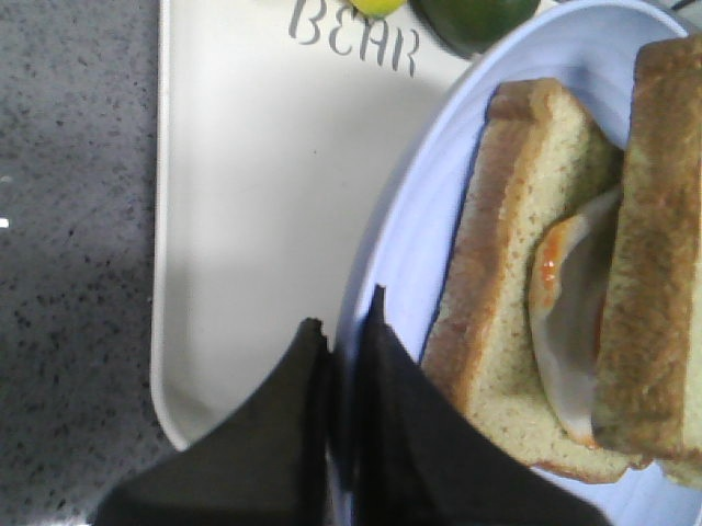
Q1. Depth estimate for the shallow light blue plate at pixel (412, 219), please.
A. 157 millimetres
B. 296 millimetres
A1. A

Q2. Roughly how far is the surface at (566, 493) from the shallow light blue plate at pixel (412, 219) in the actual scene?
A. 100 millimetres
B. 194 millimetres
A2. A

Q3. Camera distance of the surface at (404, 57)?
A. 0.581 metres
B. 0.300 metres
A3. B

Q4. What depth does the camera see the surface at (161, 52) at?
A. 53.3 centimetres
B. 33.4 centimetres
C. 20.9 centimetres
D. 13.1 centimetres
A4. C

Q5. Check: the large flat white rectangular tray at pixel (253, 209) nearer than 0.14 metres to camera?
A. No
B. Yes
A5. A

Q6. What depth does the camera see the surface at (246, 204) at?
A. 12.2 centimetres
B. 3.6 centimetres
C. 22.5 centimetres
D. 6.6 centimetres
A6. C

